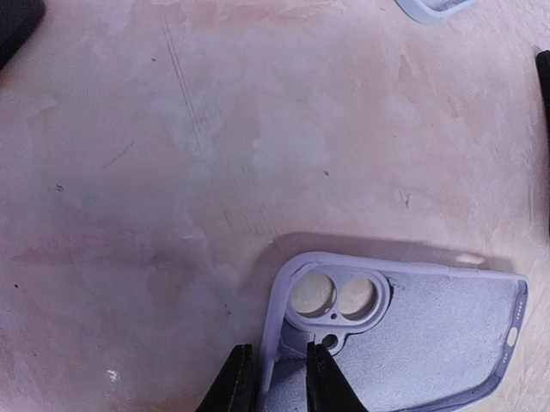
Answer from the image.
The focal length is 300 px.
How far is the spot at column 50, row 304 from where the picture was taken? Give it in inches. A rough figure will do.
3 in

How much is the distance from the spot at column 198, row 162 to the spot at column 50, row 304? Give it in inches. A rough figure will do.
3 in

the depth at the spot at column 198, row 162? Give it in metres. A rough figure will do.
0.09 m

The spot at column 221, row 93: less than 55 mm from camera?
no

